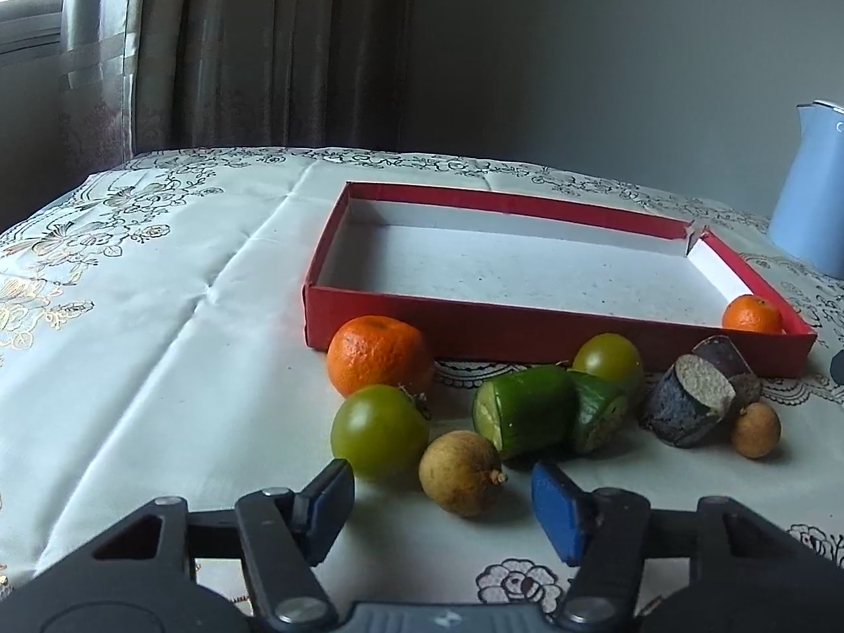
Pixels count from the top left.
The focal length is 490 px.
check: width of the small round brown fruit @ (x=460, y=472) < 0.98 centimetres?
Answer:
no
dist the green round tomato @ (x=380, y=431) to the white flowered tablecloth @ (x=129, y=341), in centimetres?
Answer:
about 15.8 centimetres
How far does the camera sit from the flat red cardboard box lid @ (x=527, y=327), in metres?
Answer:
about 0.233 metres
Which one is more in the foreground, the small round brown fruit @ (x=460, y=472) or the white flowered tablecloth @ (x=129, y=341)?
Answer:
the small round brown fruit
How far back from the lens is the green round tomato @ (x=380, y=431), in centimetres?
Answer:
about 16.3 centimetres
